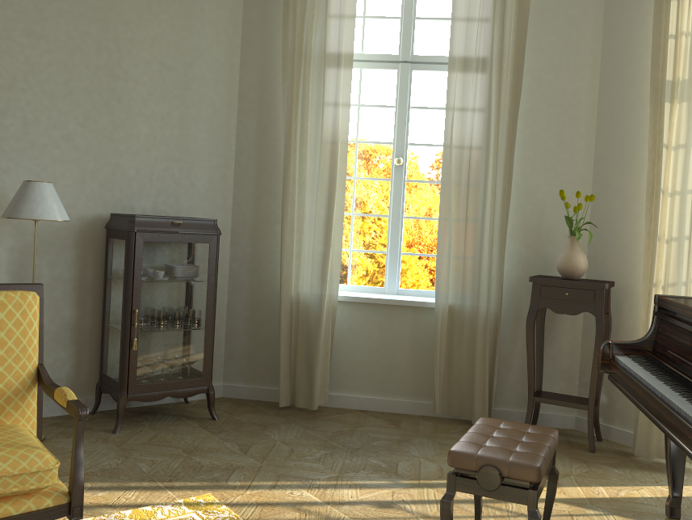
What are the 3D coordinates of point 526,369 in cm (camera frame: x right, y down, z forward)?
(134, 81, 529)

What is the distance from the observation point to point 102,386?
4.91 m

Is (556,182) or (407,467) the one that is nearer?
(407,467)

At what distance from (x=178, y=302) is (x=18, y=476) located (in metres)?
2.38

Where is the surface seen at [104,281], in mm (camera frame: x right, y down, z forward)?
(-1638, 142, 4904)

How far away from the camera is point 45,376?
116 inches

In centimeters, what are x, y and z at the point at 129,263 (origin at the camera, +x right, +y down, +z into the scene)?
(-137, 2, 457)

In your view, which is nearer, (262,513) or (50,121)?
(262,513)

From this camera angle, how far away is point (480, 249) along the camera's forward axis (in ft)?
16.7

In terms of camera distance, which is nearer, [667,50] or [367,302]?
[667,50]

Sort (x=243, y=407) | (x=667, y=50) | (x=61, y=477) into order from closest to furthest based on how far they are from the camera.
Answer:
1. (x=61, y=477)
2. (x=667, y=50)
3. (x=243, y=407)

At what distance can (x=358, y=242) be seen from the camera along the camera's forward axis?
5.75 metres

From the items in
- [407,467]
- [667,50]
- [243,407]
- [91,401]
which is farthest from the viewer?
[243,407]

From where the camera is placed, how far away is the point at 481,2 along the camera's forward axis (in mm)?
5077

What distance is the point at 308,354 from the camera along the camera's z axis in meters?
5.30

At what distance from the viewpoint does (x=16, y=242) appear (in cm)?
467

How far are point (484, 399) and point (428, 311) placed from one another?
751 mm

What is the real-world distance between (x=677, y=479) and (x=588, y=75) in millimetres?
2928

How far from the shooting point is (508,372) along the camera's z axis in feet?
17.4

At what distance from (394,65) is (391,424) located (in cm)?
275

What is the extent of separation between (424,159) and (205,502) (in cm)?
316

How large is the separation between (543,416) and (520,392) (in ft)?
0.77

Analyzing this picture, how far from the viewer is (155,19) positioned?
508 centimetres
